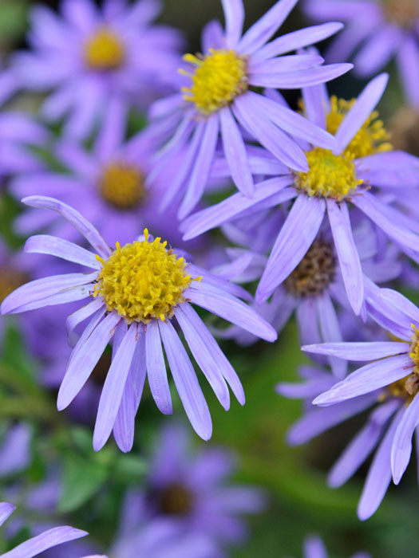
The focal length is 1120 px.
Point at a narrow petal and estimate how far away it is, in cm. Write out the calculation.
Pixel: (114, 388)
Opposite edges: (95, 450), (135, 323)
Apparent size = √((135 - 95)² + (450 - 323)²) = 133 px
Actual size ≈ 1.7 cm
Depth = focal length × actual size / apparent size = 1120 × 1.7 / 133 = 14.3 cm
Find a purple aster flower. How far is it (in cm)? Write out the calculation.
Pixel: (100, 186)
Opposite edges: (9, 188), (169, 180)
Apparent size = √((169 - 9)² + (188 - 180)²) = 160 px
Actual size ≈ 3.2 cm
Depth = focal length × actual size / apparent size = 1120 × 3.2 / 160 = 22.4 cm
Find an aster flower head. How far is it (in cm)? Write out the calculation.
Pixel: (191, 492)
Opposite edges: (129, 490), (263, 506)
Apparent size = √((263 - 129)² + (506 - 490)²) = 135 px
Actual size ≈ 2.8 cm
Depth = focal length × actual size / apparent size = 1120 × 2.8 / 135 = 23.2 cm
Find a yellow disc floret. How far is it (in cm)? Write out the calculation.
Pixel: (143, 280)
Opposite edges: (95, 287), (189, 275)
Apparent size = √((189 - 95)² + (287 - 275)²) = 95 px
Actual size ≈ 1.3 cm
Depth = focal length × actual size / apparent size = 1120 × 1.3 / 95 = 15.3 cm
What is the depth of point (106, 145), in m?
0.234
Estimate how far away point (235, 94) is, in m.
0.168
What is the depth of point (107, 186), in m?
0.225
